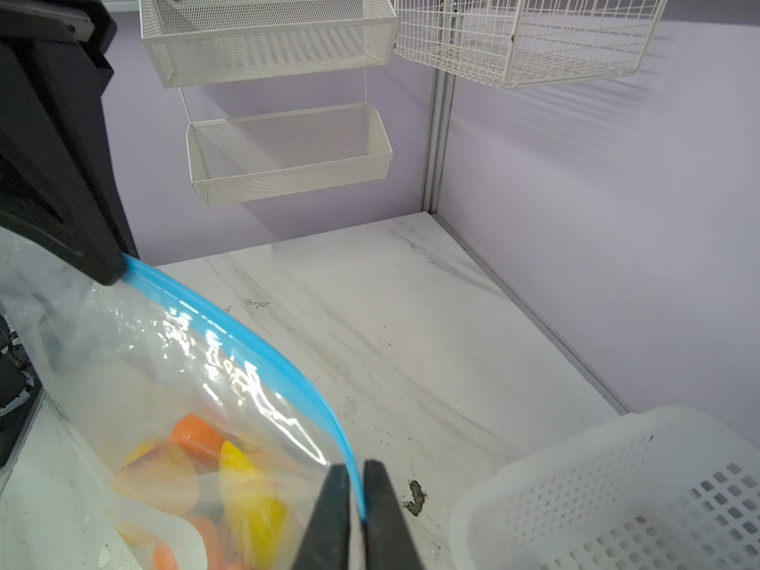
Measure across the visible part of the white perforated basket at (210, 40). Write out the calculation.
Physical span ≈ 32.0 cm
Edge pixels: (145, 43), (393, 43)
Apparent span = 393 − 145 = 248 px
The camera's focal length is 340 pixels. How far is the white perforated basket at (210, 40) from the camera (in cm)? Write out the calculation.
Distance = focal length × physical span ÷ apparent span = 340 × 32.0 ÷ 248 = 43.9 cm
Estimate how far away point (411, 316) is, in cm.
54.4
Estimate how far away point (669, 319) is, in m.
0.36
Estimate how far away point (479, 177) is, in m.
0.64
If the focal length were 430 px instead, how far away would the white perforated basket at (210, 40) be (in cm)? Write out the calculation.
Distance = focal length × physical span ÷ apparent span = 430 × 32.0 ÷ 248 = 55.5 cm
